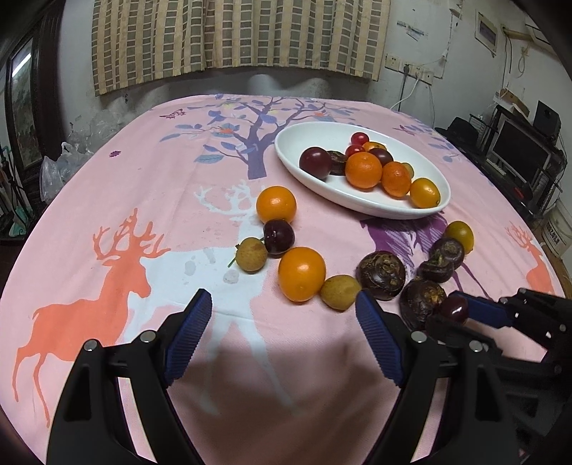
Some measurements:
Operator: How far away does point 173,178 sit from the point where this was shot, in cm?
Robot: Close to 25.1 cm.
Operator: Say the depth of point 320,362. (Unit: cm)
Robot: Around 12.5 cm.
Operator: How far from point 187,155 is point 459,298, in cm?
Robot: Best guess: 36.5 cm.
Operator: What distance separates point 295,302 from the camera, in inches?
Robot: It's roughly 6.2 in from the lens.
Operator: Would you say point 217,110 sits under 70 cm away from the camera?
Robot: yes
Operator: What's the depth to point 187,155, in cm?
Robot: Roughly 29.6 cm from the viewpoint.
